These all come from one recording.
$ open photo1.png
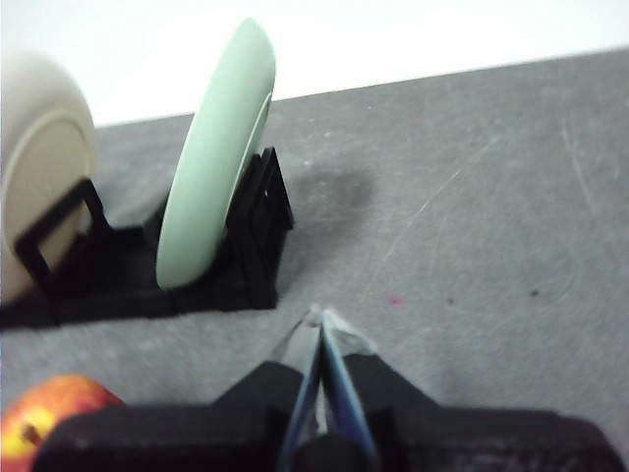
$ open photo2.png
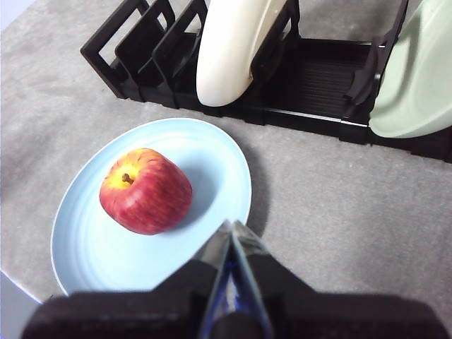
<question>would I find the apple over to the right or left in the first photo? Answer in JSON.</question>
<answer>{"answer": "left"}</answer>
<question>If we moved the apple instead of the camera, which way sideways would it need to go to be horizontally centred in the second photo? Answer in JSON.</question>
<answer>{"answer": "right"}</answer>
